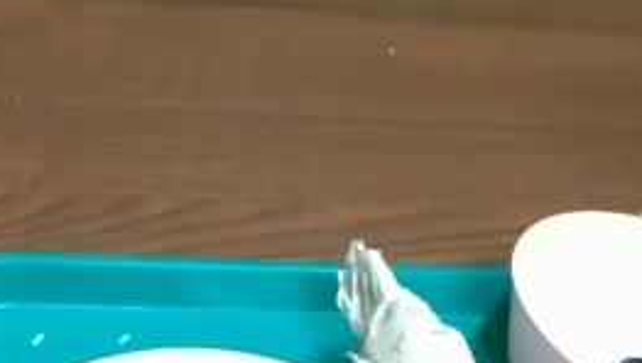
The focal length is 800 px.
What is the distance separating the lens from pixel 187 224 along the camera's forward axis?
384mm

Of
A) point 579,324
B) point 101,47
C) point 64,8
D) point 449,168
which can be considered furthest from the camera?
point 64,8

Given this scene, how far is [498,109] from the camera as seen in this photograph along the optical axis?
0.538 meters

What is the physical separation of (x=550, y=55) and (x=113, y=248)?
1.306ft

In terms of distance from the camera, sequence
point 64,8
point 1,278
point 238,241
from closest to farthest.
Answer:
point 1,278, point 238,241, point 64,8

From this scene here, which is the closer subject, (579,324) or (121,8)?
(579,324)

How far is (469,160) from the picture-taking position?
1.569ft

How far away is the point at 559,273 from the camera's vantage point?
1.140 ft

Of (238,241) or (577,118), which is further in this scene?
(577,118)

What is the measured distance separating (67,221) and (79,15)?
9.20 inches

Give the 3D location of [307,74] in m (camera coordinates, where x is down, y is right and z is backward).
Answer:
(-0.072, -0.010, -0.532)

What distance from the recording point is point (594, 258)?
0.360 meters

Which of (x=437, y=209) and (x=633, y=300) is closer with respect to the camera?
(x=633, y=300)

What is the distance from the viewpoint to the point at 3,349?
295 mm

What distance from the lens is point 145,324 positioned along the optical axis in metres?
0.321

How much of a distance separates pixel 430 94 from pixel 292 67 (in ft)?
0.304

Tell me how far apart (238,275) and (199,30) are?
0.897 feet

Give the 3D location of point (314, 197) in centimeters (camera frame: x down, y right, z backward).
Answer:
(0.8, -0.4, -42.1)

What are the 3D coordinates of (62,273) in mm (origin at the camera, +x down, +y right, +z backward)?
(37, -106, -319)

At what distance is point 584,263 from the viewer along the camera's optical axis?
358 millimetres

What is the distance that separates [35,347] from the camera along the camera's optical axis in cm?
30.0

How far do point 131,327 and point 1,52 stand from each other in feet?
0.838

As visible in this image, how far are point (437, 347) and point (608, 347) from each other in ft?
0.356
